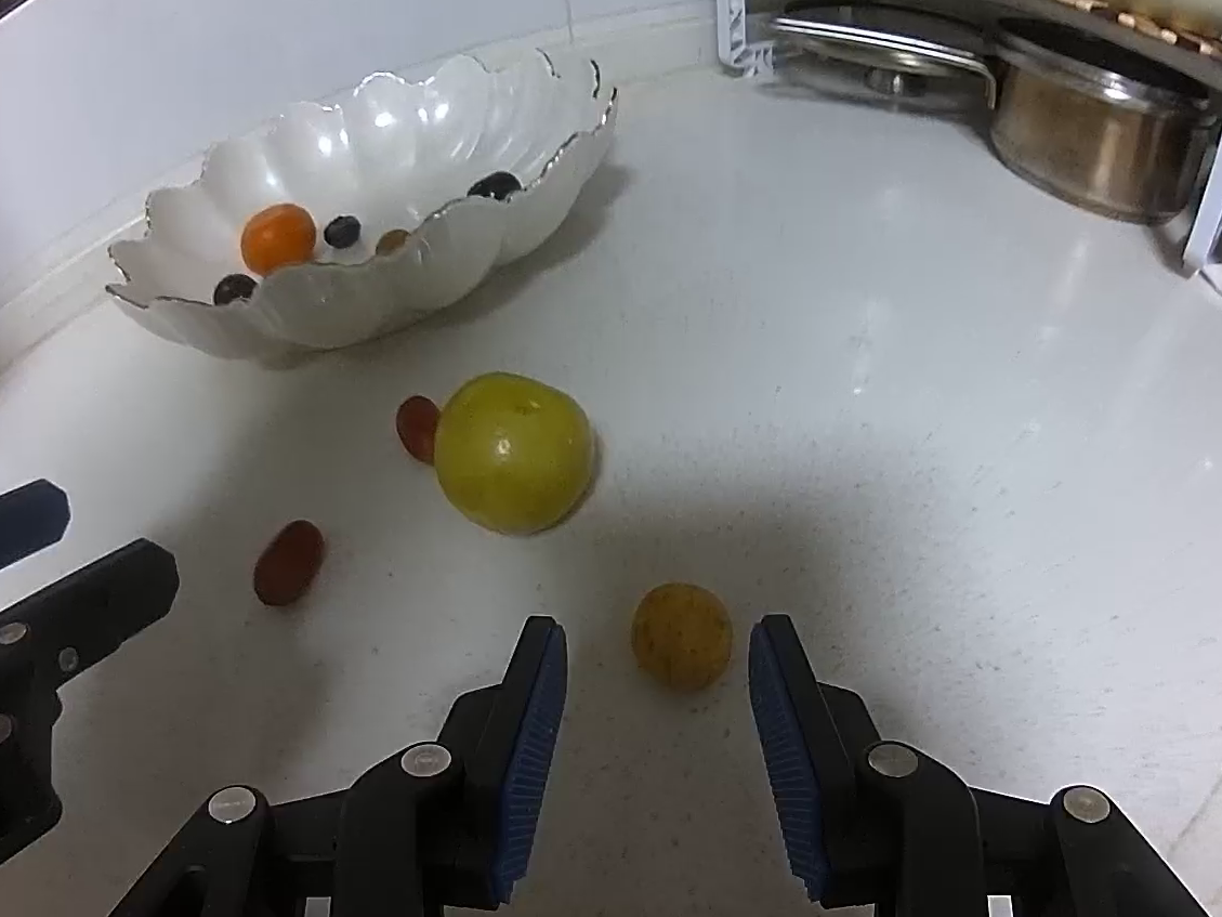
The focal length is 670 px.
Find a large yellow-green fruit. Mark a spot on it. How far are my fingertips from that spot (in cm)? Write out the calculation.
Where the fingertips would meet: pixel (662, 638), depth ≈ 12.9 cm
Large yellow-green fruit: pixel (515, 454), depth ≈ 18.0 cm
Ahead = object depth - fingertip depth = 18.0 - 12.9 = 5.1 cm
Right of the fingertips ≈ -4.0 cm
Down from the fingertips ≈ -3.7 cm
Distance = sqrt(ahead^2 + right^2 + down^2) = sqrt(5.1^2 + (-4.0)^2 + (-3.7)^2) = 7.5 cm
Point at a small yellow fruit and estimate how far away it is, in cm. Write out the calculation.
Pixel: (682, 620)
Edges: (682, 583), (682, 693)
Size in pixels = 693 - 583 = 110 px
True size ≈ 2.8 cm
Distance = focal length * true size / size in pixels = 670 * 2.8 / 110 = 17.1 cm
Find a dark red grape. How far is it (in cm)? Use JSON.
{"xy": [288, 561], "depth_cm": 19.1}
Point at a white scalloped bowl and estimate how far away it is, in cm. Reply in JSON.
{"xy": [344, 306], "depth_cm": 23.0}
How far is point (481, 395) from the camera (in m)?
0.187
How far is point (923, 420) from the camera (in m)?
0.228
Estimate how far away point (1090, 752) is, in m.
0.142
